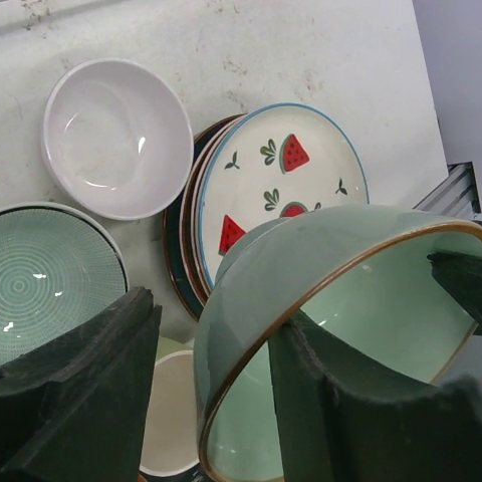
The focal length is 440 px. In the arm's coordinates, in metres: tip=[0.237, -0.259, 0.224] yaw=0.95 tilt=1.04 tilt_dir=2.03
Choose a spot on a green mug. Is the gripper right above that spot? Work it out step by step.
Green mug: at (333, 263)
Going straight down, the gripper lands at: (54, 266)
Gap right in the picture ≈ 0.000 m
Gap up in the picture ≈ 0.014 m
Picture right, in the arm's axes = (cos(yaw), sin(yaw)) = (cos(0.95), sin(0.95)) = (0.582, 0.813)
Picture up, in the arm's axes = (-sin(yaw), cos(yaw)) = (-0.813, 0.582)
Move = gap right * picture right + gap up * picture up = 0.000 * (0.582, 0.813) + 0.014 * (-0.813, 0.582) = (-0.011, 0.008) m
Goal = tip + move = (0.237, -0.259) + (-0.011, 0.008) = (0.226, -0.251) m
Length of the move = sqrt((-0.011)^2 + 0.008^2) = 0.014 m
Lined up (within 0.02 m)? 0.014 < 0.02, so yes
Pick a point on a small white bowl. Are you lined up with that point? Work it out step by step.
Small white bowl: at (117, 133)
Going straight down, the gripper lands at: (54, 266)
Gap right in the picture ≈ 0.058 m
Gap up in the picture ≈ 0.102 m
Picture right, in the arm's axes = (cos(yaw), sin(yaw)) = (cos(0.95), sin(0.95)) = (0.582, 0.813)
Picture up, in the arm's axes = (-sin(yaw), cos(yaw)) = (-0.813, 0.582)
Move = gap right * picture right + gap up * picture up = 0.058 * (0.582, 0.813) + 0.102 * (-0.813, 0.582) = (-0.049, 0.107) m
Goal = tip + move = (0.237, -0.259) + (-0.049, 0.107) = (0.188, -0.152) m
Length of the move = sqrt((-0.049)^2 + 0.107^2) = 0.118 m
Lined up (within 0.02 m)? 0.118 >= 0.02, so no
